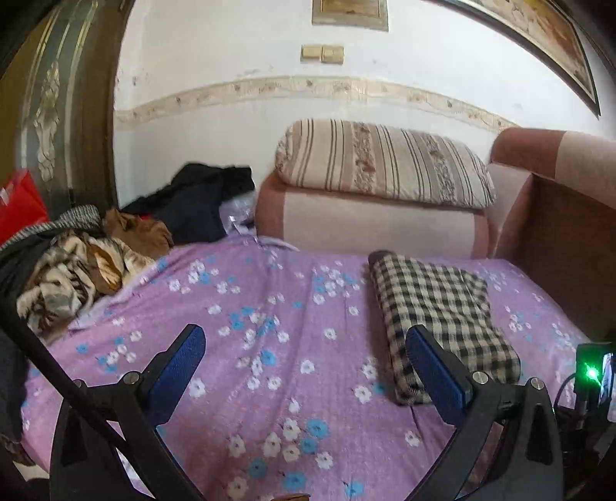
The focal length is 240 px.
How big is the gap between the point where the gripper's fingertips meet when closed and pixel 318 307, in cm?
32.2

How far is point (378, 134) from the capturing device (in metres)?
0.73

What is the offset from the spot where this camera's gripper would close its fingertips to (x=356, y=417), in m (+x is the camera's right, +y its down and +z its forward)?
(0.061, 0.161, 0.108)

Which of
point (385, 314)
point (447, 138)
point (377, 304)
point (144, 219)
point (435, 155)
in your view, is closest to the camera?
point (385, 314)

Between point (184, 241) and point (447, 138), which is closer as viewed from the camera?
point (184, 241)

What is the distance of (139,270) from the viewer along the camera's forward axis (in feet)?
1.48

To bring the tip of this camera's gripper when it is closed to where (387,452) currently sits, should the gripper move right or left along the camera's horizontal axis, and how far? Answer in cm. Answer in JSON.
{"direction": "right", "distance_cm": 9.1}

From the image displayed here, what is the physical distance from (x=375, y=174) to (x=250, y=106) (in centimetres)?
61.0

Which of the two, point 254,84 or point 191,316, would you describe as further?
point 254,84

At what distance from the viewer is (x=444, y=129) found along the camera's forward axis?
78.1 centimetres

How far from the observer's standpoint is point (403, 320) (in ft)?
1.02

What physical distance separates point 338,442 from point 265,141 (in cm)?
98.4

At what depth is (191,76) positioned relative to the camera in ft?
2.50

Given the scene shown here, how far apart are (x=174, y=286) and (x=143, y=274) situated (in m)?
0.09

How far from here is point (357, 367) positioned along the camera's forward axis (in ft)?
1.04

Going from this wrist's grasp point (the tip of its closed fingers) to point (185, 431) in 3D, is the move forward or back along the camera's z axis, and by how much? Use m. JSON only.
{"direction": "forward", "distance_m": 0.062}

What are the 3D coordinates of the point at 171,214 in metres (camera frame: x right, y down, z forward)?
(-0.397, -0.128, 0.611)

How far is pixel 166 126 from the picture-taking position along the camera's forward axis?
2.829 ft

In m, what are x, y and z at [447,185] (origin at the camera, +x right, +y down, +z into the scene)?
(0.451, -0.231, 0.634)

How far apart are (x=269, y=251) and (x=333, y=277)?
20.8 cm

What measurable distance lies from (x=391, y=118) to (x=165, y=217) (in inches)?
35.39

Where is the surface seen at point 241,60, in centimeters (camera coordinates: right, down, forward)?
(-28.3, -85.3, 73.5)

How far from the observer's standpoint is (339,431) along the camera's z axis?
0.721ft

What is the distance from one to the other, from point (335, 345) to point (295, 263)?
0.29m

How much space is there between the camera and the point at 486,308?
34.4 centimetres

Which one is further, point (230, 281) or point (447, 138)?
point (447, 138)

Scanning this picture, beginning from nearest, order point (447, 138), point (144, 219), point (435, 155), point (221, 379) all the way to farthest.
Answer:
point (221, 379) < point (144, 219) < point (435, 155) < point (447, 138)
